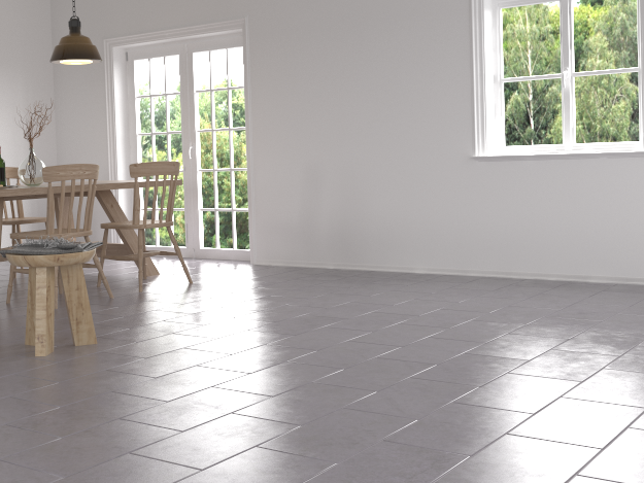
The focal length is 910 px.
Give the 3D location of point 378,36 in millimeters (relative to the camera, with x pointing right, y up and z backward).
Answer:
(429, 1555, -6888)

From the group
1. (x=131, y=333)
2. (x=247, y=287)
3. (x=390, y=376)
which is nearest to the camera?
(x=390, y=376)

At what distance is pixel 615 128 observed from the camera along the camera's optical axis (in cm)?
621

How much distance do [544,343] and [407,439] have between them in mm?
1578

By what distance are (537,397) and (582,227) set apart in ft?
9.96

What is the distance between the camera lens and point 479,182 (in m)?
6.56

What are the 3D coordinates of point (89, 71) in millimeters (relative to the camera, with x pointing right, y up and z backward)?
(-2250, 1641, -8657)

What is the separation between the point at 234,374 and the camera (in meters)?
3.83

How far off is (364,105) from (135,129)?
105 inches

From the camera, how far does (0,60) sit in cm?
842

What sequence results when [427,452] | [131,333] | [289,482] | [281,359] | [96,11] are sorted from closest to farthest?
1. [289,482]
2. [427,452]
3. [281,359]
4. [131,333]
5. [96,11]

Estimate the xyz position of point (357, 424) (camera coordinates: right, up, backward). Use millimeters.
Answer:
(115, -608, -3084)

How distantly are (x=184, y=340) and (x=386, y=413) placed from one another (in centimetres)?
164

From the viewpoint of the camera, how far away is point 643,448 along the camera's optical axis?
2.79 m

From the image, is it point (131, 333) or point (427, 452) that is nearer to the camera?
point (427, 452)

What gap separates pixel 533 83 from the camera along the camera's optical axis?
6.49m

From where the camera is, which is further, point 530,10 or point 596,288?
point 530,10

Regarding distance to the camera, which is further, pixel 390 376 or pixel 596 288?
pixel 596 288

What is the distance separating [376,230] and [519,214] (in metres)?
1.15

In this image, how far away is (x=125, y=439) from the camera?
2.97 meters

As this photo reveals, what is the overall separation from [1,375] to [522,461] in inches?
90.5

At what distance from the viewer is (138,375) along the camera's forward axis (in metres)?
3.86

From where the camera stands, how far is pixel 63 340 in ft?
15.2
